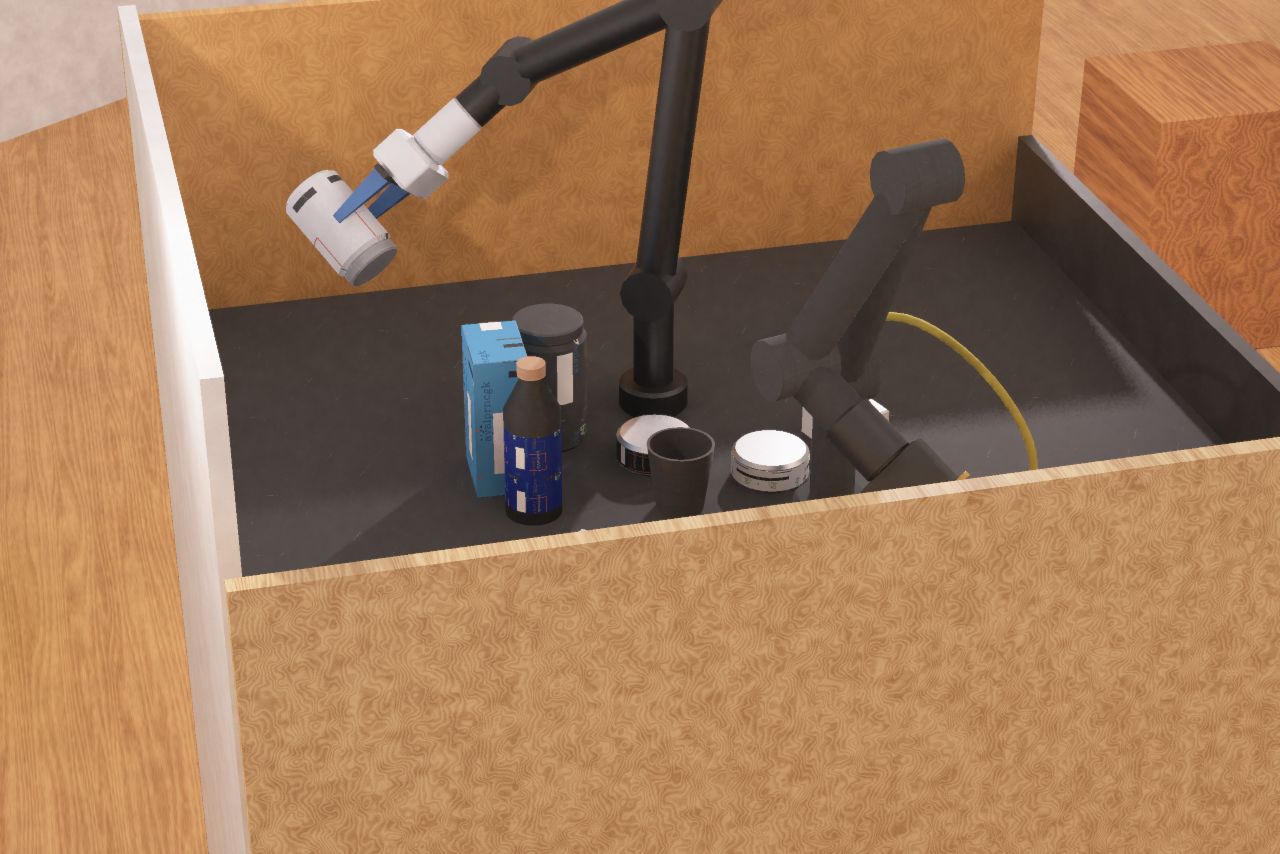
Distance of the box located at (488, 398) from the lens in metres?
=> Roughly 2.56m from the viewpoint.
Can you tell how far the jar located at (345, 239) is from the camera in metres?
=> I'd say 2.76m.
depth from camera for the can located at (770, 461)
Use metres.
=> Maybe 2.62m.
Can you estimate how far the jar located at (345, 239) is from the can located at (770, 461) in metres?
=> 0.56m or so.
Is it point (948, 147) or point (624, 27) that's farther from the camera?
=> Point (624, 27).
Give me the depth of the cup located at (680, 470). Use metres.
=> Estimated at 2.54m.
Point (504, 594) is how far from the camera in metres?
=> Roughly 2.08m from the viewpoint.
